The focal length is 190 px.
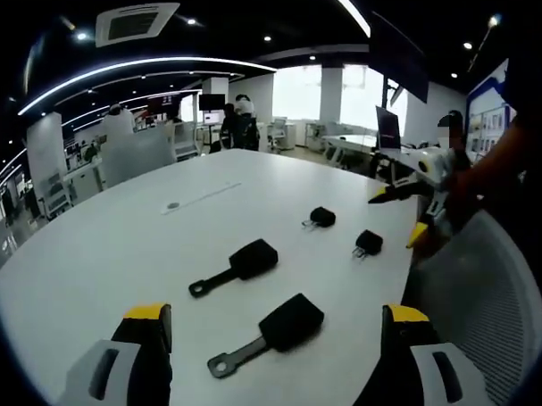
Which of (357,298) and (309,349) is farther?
(357,298)

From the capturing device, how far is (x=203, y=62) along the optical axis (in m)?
4.32

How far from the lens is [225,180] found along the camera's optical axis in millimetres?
679

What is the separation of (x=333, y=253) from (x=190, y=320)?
0.907 ft

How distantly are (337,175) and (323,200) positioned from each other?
271mm

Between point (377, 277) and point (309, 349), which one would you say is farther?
point (377, 277)

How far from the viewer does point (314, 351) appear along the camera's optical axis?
17.7 centimetres

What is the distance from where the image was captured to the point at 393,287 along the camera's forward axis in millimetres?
253

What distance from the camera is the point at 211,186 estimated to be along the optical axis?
63.8 centimetres

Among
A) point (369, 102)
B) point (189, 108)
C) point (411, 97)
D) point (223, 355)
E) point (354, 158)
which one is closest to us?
point (223, 355)

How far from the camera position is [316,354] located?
17.3 cm

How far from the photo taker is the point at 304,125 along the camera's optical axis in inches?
185.92

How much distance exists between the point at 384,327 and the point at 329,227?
358 millimetres

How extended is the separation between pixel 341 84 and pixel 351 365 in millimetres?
5180

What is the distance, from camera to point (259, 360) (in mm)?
169

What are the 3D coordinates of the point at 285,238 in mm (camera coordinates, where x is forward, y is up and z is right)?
(385, -74, 30)

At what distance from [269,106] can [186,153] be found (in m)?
3.83

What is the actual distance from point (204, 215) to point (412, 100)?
15.022ft

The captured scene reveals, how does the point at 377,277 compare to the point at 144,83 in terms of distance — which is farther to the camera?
the point at 144,83

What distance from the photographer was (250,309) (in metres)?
0.24

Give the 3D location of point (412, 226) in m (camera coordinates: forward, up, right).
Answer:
(0.417, -0.059, 0.397)

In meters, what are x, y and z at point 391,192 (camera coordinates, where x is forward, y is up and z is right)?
(0.299, 0.023, 0.222)

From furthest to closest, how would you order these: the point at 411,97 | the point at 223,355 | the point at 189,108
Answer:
the point at 189,108
the point at 411,97
the point at 223,355
